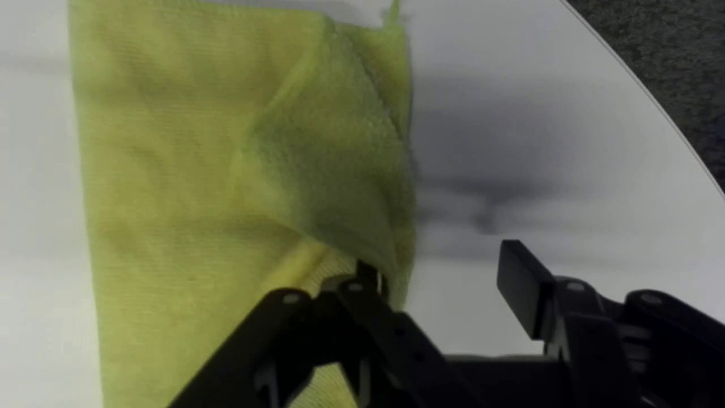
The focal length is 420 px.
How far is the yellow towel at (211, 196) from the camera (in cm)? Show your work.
Real span ≈ 13.1 cm
Edges: (86, 206), (409, 181)
Span in pixels = √((409 - 86)² + (206 - 181)²) = 324 px
Depth = focal length · real span / span in pixels = 420 · 13.1 / 324 = 17.0 cm
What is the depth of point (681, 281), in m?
0.21
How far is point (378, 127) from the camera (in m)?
0.16
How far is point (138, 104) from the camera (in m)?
0.16
